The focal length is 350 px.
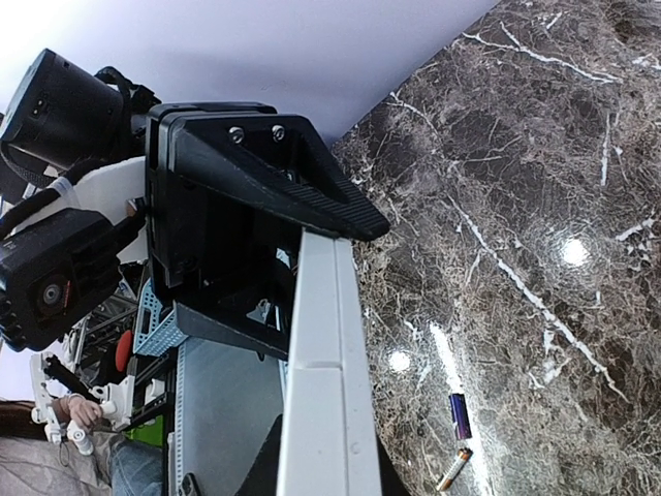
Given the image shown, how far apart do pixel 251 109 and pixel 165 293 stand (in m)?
0.100

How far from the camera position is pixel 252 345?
0.146 m

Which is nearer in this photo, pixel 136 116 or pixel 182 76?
pixel 136 116

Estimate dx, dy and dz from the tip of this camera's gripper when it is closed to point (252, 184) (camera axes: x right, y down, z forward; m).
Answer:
(-0.022, -0.073, 0.018)

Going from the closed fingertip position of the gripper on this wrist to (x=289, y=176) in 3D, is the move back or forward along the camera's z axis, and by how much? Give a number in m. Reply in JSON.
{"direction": "forward", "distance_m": 0.055}

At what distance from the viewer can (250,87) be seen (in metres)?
0.556

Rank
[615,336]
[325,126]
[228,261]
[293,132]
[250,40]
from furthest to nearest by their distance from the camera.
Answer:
[325,126], [250,40], [615,336], [228,261], [293,132]

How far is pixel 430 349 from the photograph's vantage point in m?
0.327

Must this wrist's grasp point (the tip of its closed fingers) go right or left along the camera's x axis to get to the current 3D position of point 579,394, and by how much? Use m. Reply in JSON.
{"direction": "right", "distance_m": 0.199}

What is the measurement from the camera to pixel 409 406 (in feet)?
1.035

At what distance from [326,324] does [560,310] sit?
0.861 feet

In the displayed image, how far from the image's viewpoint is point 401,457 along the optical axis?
29.6 centimetres

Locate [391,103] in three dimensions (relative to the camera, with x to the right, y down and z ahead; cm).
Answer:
(11.5, -23.4, 53.2)

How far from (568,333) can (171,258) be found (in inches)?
11.28

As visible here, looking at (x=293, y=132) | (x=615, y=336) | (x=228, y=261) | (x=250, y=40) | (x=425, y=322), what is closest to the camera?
(x=293, y=132)

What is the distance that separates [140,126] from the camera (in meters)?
0.183

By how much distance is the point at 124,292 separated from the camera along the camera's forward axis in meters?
3.234

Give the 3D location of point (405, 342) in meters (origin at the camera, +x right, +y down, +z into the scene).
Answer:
(0.087, 0.097, 0.352)

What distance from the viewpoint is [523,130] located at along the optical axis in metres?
0.333

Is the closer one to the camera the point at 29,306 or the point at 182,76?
the point at 29,306

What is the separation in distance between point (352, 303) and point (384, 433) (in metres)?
0.299

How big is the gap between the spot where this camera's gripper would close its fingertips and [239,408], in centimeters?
47.9

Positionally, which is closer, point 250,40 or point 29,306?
point 29,306

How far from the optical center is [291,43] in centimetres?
50.9

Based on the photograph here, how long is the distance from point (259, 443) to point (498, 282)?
1.235 feet

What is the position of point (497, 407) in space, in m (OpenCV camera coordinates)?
(0.149, 0.133, 0.253)

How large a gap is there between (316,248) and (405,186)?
1.192 ft
